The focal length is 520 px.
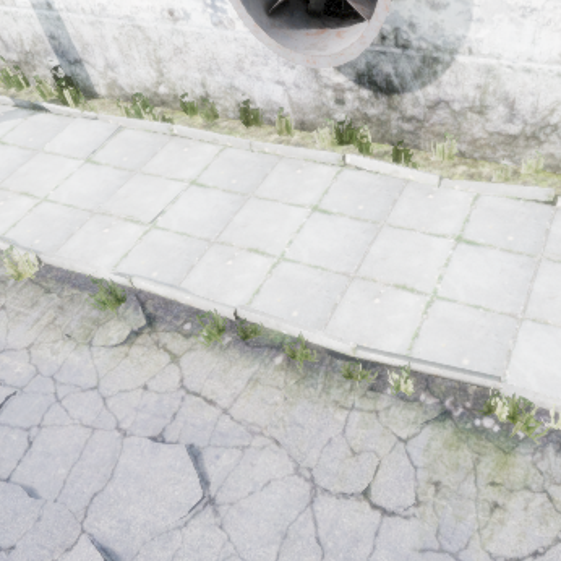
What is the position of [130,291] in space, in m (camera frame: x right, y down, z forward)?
(-1.82, 0.20, 6.78)

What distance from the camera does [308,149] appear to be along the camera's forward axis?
808 cm

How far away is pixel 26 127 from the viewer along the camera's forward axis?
10188mm

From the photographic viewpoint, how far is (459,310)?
5.63m

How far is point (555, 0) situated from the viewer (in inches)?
231

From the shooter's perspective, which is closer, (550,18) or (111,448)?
(111,448)

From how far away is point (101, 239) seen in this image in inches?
300

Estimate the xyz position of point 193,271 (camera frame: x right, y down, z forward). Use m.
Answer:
(-1.05, -0.05, 6.83)

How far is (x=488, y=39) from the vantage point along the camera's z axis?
6.46 meters

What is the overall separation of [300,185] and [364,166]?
96 centimetres

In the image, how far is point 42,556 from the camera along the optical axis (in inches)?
177

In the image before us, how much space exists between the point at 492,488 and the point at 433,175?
14.3ft

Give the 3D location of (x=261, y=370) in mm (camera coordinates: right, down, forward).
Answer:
(-182, 995, 5536)

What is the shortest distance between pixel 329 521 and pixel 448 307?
274cm

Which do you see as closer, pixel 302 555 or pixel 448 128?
pixel 302 555

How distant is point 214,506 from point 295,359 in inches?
68.6

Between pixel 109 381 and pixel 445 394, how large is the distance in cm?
359

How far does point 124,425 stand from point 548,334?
4.52 metres

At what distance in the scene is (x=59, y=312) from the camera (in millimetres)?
6557

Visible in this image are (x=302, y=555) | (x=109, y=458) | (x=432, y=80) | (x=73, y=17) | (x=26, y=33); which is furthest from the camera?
(x=26, y=33)

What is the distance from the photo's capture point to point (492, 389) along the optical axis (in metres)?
4.84

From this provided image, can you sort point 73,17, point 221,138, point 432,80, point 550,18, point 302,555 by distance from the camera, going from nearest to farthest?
1. point 302,555
2. point 550,18
3. point 432,80
4. point 221,138
5. point 73,17

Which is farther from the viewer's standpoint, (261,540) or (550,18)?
(550,18)
